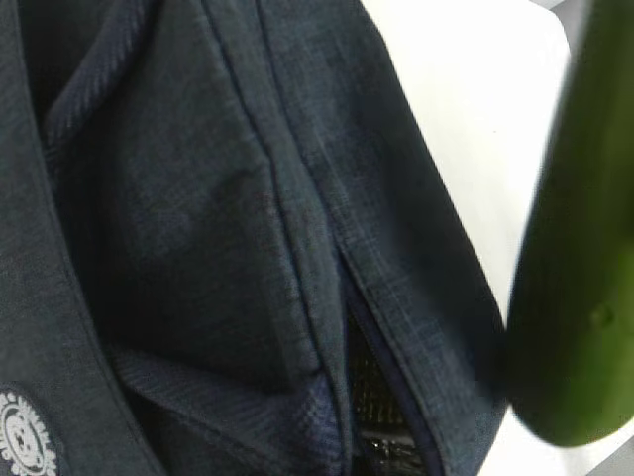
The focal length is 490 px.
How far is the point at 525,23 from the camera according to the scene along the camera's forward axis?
28.73 inches

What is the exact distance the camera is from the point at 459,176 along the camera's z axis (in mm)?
541

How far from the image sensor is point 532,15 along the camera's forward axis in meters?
0.750

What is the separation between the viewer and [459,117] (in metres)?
0.570

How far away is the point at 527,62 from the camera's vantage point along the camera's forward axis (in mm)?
700

